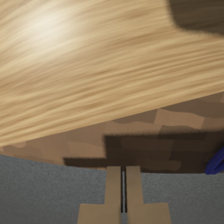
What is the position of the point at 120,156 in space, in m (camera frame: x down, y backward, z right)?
(0.026, -0.106, 0.005)

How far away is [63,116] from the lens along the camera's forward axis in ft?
0.299

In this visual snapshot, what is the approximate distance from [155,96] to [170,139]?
29 mm

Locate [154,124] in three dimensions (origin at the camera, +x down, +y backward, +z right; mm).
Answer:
(7, -93, 22)

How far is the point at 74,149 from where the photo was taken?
0.104 meters

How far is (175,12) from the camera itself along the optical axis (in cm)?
6.3

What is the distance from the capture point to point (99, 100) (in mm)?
86

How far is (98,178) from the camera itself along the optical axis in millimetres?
1162

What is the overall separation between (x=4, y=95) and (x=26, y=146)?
3.6 cm

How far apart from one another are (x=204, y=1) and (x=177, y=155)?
0.085 meters

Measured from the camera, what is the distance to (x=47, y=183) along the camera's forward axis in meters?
1.221

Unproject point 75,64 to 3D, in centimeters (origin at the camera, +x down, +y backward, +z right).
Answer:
(-2.1, -7.7, -1.6)

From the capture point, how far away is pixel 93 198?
129.8 cm

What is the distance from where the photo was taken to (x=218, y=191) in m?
1.273

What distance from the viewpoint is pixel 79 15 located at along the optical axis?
6.6cm
